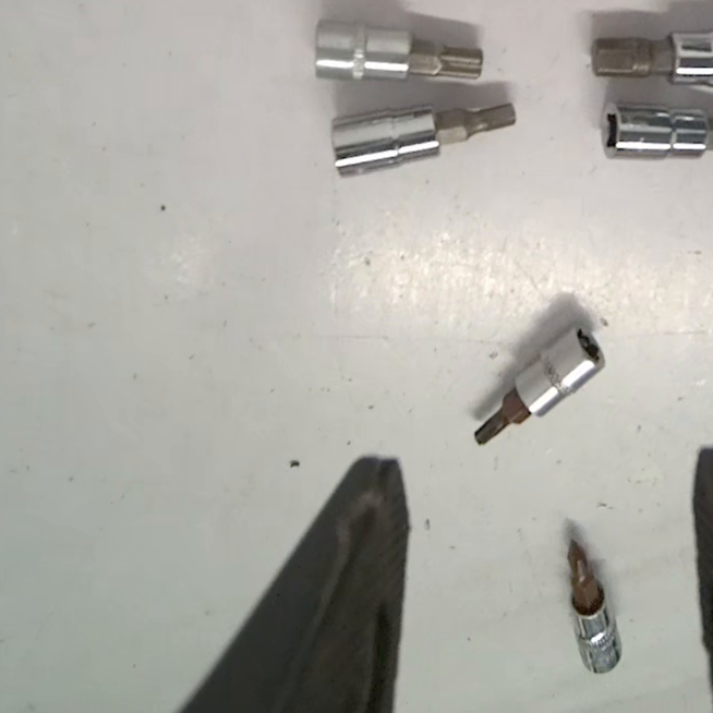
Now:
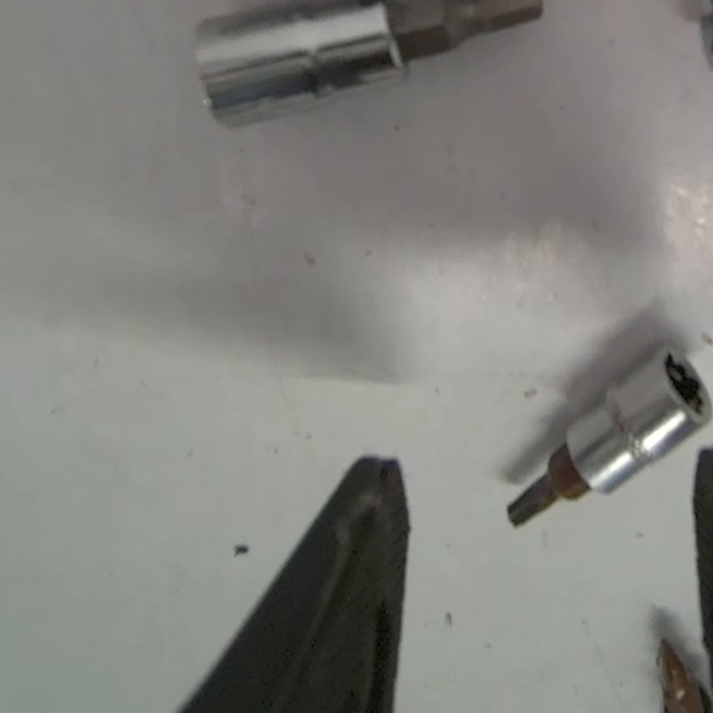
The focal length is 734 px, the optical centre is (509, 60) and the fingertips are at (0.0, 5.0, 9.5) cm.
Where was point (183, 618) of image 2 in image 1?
[249, 516]
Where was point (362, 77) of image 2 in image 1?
[416, 155]
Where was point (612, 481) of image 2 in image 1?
[544, 407]
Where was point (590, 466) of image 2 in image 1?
[530, 398]
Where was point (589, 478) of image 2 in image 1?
[529, 405]
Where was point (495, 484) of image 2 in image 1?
[467, 419]
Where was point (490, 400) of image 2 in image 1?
[468, 359]
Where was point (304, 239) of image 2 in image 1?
[365, 248]
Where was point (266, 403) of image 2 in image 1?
[326, 356]
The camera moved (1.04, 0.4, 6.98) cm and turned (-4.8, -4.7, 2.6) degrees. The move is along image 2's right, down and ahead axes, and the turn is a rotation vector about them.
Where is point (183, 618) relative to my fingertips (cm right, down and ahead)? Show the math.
Match in image 1: (249, 516)
Lens distortion: small
Corrected for the turn = (249, 516) rotated by (4.8, 4.7, -2.6) degrees = (343, 435)
Shift in y = 435 - 618 = -183 px
Pixels from centre = 435 - 60 = 375 px
Depth = (focal length * move down - pixels from centre * move ahead) / shift = (734 * 0.4 - 375 * 6.98) / (-183) = (293.6 - 2617.5) / (-183) = -2323.9 / (-183) = 12.7 cm
Right of the camera ~ -5.7 cm
Down from the camera ~ 9.1 cm
Offset = (right, down, depth) - fingertips = (-5.7, 9.1, 12.7) - (0.0, 5.0, 9.5) = (-5.7, 4.1, 3.2) cm
Between the fingers? no
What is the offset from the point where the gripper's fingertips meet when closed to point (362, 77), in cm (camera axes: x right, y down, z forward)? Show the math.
Match in image 1: (416, 155)
Lens distortion: small
Corrected for the turn = (416, 155) rotated by (4.8, 4.7, -2.6) degrees = (480, 95)
Shift in x = 480 - 362 = 118 px
Pixels from centre = 480 - 509 = -29 px
Depth = (focal length * move right - pixels from centre * move ahead) / shift = (734 * 1.04 - (-29) * 6.98) / 118 = (763.36 - (-202.42)) / 118 = 965.78 / 118 = 8.2 cm
Right of the camera = (x - centre x) * depth / focal length = (362 - 509) * 8.2 / 734 = -1.6 cm
Down from the camera = (y - centre y) * depth / focal length = (77 - 60) * 8.2 / 734 = 0.2 cm
Offset = (right, down, depth) - fingertips = (-1.6, 0.2, 8.2) - (0.0, 5.0, 9.5) = (-1.6, -4.8, -1.3) cm
Between the fingers? no
